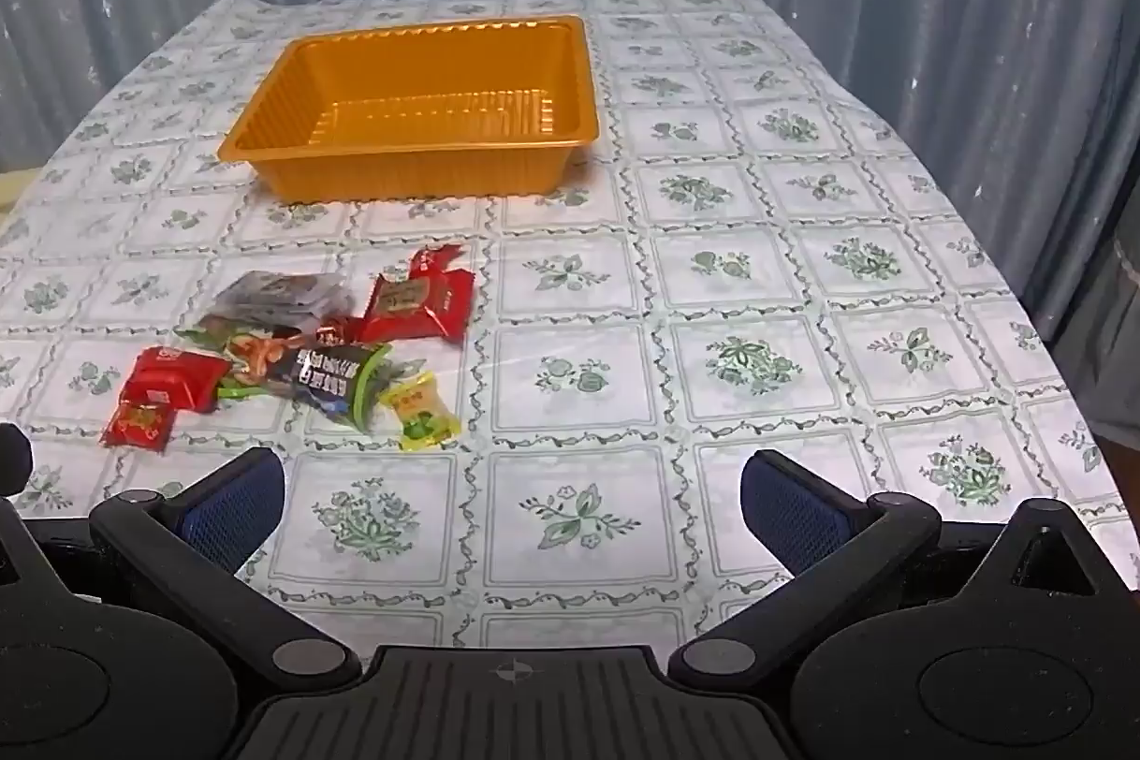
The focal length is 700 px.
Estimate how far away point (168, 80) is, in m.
0.746
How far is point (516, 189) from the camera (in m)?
0.509
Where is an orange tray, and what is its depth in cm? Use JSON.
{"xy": [475, 106], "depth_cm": 61.8}
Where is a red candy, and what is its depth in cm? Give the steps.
Pixel: (433, 300)
Edge pixels: (371, 294), (473, 291)
Apparent span = sqrt((473 - 371)**2 + (294 - 291)**2) = 102 px
Real span ~ 5.9 cm
Depth = focal length * real span / apparent span = 700 * 5.9 / 102 = 40.5 cm
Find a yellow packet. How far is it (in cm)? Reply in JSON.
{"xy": [413, 401], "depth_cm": 35.9}
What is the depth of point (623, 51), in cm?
70.3
